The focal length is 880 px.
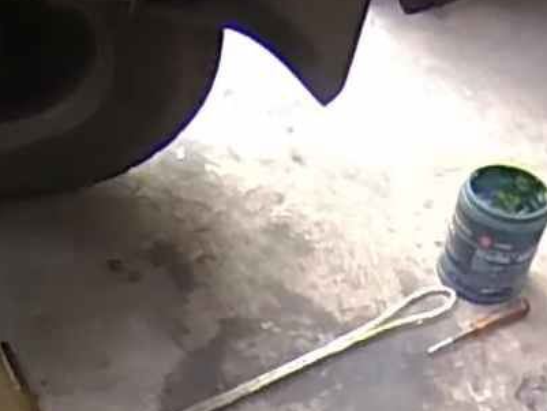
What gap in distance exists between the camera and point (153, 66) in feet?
3.94

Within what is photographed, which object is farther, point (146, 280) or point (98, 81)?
point (146, 280)

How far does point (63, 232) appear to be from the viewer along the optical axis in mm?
1392

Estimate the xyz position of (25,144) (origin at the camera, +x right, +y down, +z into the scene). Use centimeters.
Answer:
(-38.1, -9.5, 132.9)

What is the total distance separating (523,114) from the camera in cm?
172.7

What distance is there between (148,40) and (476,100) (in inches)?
32.56

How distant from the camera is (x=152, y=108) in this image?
51.16 inches

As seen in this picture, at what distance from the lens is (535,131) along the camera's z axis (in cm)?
170.1

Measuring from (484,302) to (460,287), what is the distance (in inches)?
1.63

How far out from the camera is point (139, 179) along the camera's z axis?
1.47 meters

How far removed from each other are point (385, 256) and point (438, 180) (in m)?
0.21

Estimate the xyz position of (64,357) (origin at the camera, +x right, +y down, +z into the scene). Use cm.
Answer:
(-29.5, 21.4, 122.8)

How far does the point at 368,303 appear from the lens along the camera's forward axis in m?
1.37

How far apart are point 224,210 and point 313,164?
0.21 m

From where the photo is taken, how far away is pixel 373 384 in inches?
49.83

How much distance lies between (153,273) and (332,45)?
24.89 inches

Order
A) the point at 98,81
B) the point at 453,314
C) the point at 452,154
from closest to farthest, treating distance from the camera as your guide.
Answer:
the point at 98,81 → the point at 453,314 → the point at 452,154

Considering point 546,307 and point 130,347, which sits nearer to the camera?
point 130,347

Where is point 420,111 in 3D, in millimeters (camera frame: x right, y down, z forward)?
(279, -180, 1723)

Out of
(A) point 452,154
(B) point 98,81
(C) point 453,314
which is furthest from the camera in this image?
(A) point 452,154

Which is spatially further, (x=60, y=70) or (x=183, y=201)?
(x=183, y=201)

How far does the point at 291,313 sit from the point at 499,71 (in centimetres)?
74.3

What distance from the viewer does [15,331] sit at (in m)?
1.25
